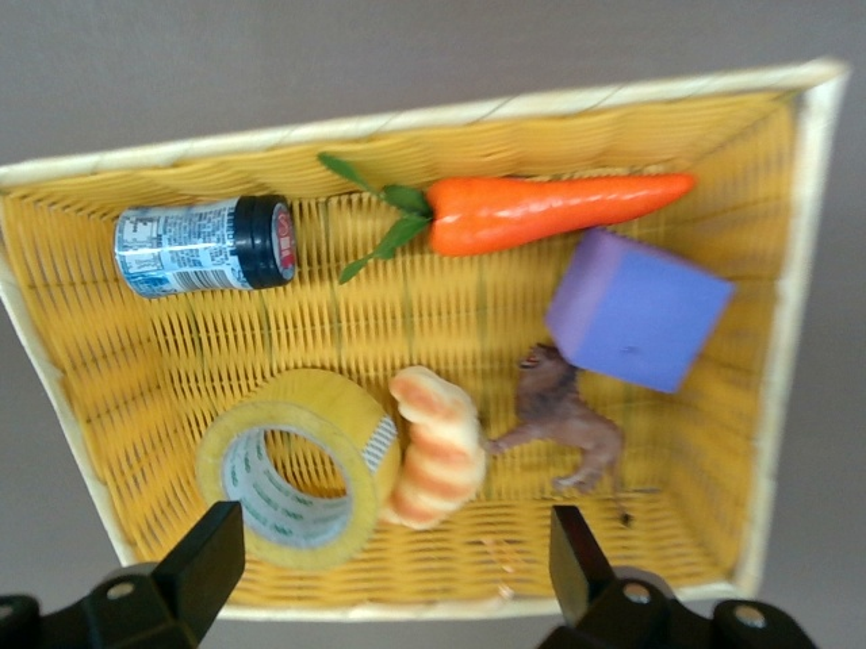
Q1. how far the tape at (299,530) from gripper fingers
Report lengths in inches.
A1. I estimate 7.3 inches.

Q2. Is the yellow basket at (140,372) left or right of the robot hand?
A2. For the yellow basket at (140,372), it's left.

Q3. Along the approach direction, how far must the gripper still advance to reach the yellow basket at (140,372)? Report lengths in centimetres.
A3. 16.5 centimetres forward.

